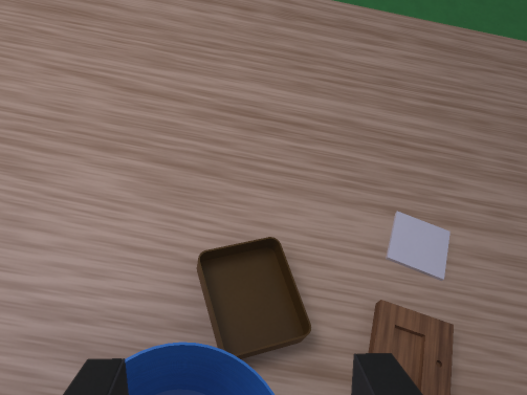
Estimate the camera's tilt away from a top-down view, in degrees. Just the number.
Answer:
34
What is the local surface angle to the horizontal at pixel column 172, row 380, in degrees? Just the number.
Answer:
74
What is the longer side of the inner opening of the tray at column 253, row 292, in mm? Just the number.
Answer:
105
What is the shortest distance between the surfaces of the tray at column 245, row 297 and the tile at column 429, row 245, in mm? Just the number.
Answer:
122
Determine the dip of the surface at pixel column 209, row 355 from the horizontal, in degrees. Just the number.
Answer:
86
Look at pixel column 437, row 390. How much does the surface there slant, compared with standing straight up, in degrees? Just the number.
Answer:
90
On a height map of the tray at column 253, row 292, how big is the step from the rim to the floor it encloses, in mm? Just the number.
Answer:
22
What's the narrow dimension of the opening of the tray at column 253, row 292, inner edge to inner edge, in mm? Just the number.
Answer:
86
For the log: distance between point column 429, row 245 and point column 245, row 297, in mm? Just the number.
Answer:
227
